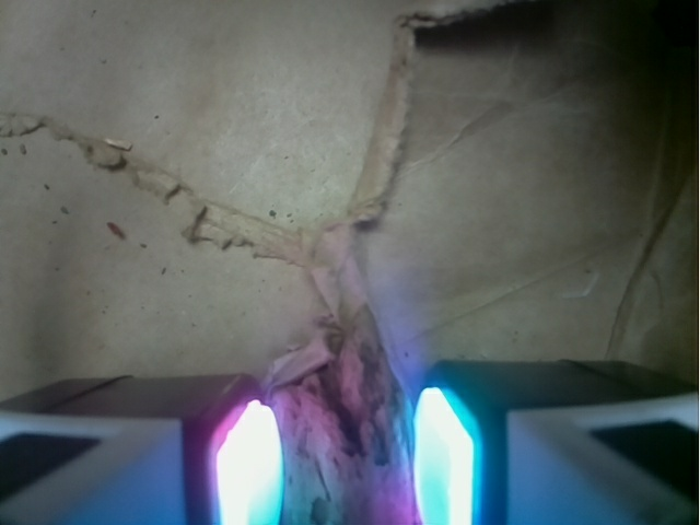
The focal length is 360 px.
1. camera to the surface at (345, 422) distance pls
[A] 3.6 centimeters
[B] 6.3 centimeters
[B] 6.3 centimeters
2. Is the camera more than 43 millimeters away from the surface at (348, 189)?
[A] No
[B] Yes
[B] Yes
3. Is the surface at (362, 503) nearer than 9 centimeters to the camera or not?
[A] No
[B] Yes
[B] Yes
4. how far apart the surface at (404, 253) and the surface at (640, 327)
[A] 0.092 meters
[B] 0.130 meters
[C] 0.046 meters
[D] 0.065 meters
[C] 0.046 meters
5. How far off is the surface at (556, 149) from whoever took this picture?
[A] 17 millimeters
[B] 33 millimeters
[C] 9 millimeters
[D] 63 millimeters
[D] 63 millimeters
